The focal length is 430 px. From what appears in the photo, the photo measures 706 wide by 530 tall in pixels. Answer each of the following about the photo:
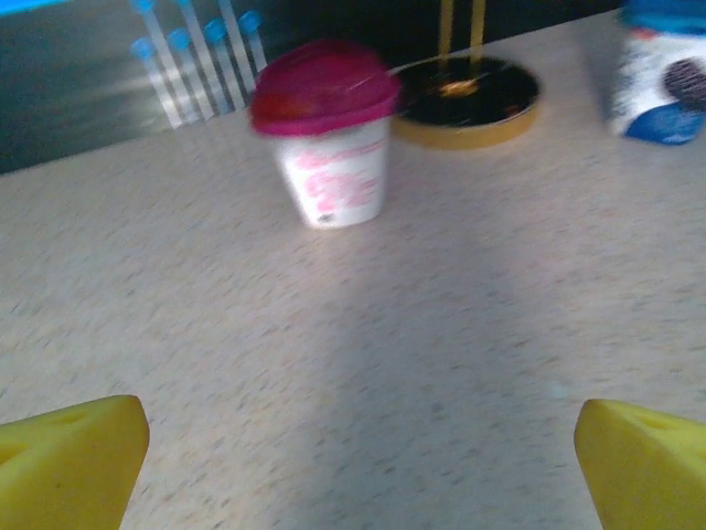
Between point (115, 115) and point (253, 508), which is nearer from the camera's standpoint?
point (253, 508)

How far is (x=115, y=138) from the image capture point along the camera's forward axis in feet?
1.570

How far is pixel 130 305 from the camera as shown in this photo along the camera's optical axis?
12.18 inches

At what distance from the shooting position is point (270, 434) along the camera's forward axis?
0.231m

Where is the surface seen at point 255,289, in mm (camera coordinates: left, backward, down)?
(69, -304, 18)

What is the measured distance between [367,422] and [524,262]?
0.490 ft

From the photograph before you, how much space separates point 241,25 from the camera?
44.3 centimetres

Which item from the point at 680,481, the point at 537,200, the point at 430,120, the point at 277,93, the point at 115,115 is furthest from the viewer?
the point at 115,115

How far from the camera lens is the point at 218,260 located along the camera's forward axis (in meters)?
0.329

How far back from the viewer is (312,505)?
8.06 inches

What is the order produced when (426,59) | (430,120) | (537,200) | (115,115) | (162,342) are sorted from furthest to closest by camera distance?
(426,59)
(115,115)
(430,120)
(537,200)
(162,342)

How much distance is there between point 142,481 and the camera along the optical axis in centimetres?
22.3

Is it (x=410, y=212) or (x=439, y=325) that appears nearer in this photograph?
(x=439, y=325)

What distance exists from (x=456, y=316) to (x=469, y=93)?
247 mm

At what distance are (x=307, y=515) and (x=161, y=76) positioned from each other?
1.452 feet

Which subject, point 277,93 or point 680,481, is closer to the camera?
point 680,481

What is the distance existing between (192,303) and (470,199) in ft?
0.733

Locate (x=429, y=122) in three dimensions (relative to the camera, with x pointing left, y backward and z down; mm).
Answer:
(-68, -383, -127)

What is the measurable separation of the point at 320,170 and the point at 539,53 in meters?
0.363

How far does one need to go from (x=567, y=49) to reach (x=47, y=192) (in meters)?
0.588

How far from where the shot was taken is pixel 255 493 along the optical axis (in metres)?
0.212

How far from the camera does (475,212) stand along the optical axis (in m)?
0.327

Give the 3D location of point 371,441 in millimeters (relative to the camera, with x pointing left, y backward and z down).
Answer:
(-9, -222, 91)
